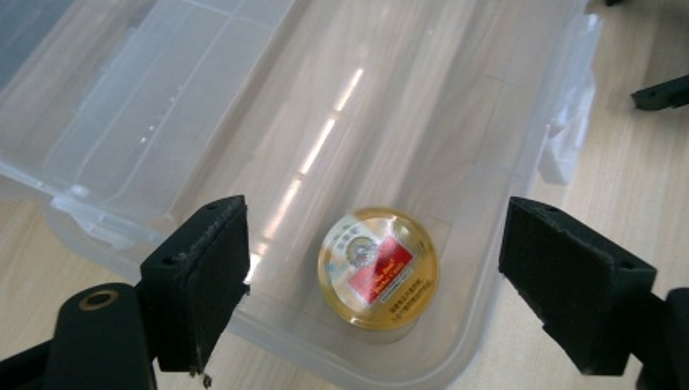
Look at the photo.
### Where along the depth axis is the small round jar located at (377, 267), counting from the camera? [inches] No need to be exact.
About 9 in.

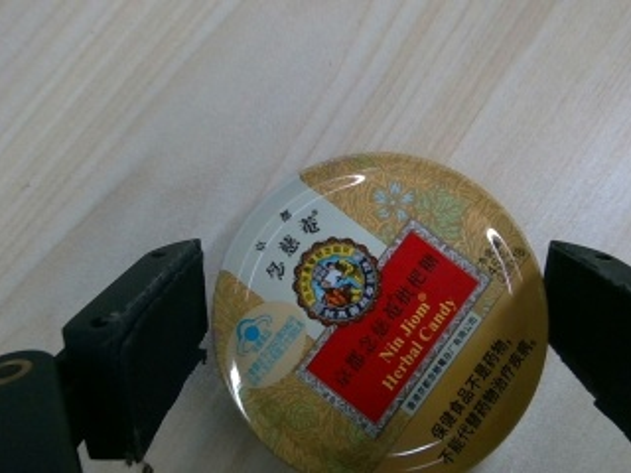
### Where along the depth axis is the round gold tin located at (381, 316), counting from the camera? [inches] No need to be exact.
About 3 in.

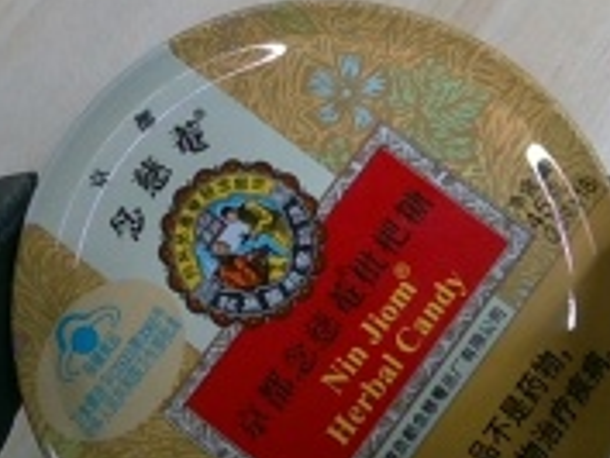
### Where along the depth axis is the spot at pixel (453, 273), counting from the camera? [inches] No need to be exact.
About 3 in.

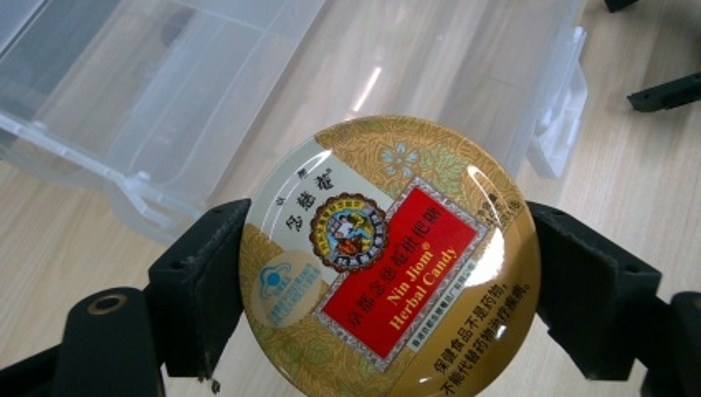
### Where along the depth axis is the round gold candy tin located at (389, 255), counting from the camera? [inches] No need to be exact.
About 3 in.

